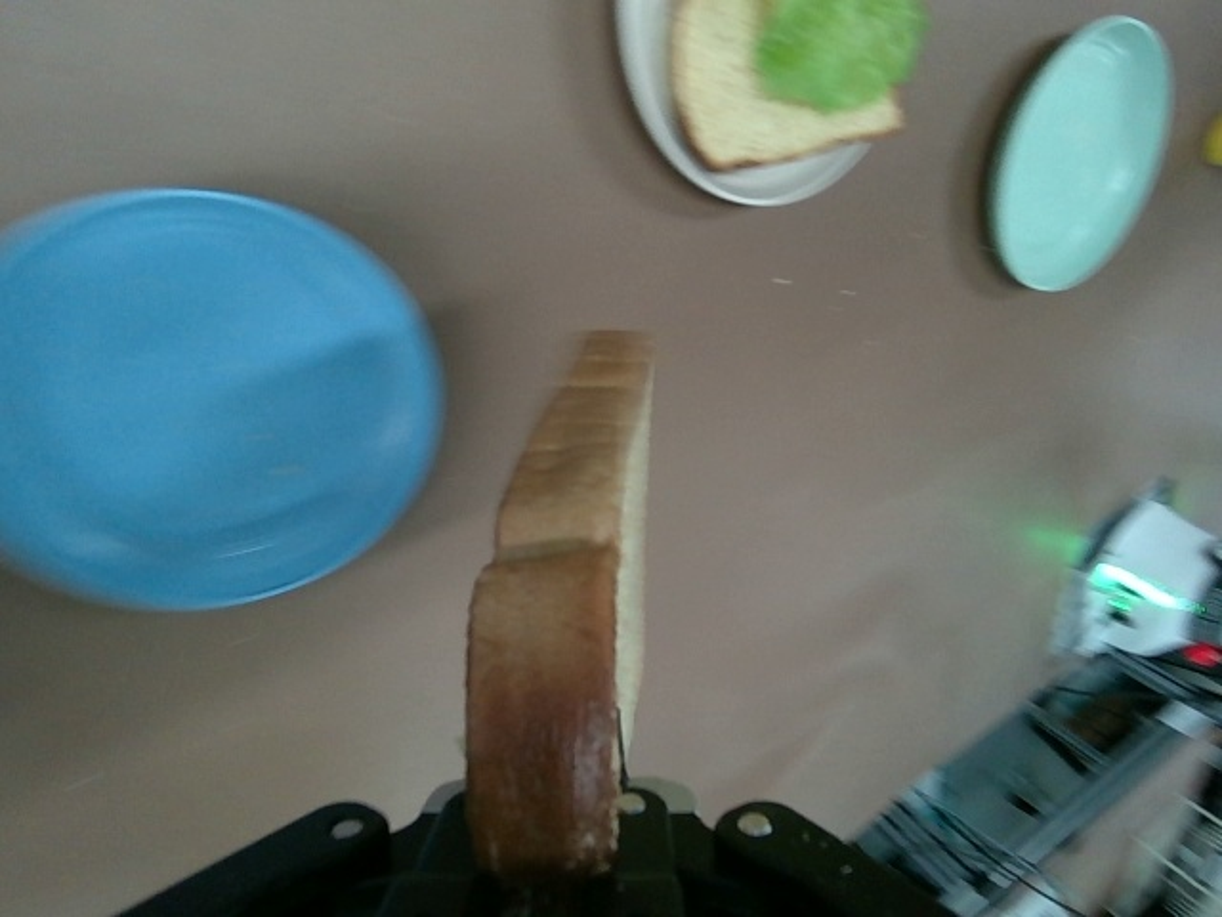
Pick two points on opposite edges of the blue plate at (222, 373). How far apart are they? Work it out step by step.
Physical size ≈ 20.0 cm
Edges: (221, 193), (221, 604)
Apparent size = 604 − 193 = 411 px
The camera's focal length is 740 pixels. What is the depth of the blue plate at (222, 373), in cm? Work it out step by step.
Depth = focal length × physical size / apparent size = 740 × 20.0 / 411 = 36.0 cm
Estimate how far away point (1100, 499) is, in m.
0.90
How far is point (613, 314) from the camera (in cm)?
45.3
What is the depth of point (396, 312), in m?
0.37
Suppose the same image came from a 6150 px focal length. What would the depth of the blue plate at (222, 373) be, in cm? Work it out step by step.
Depth = focal length × physical size / apparent size = 6150 × 20.0 / 411 = 299.3 cm
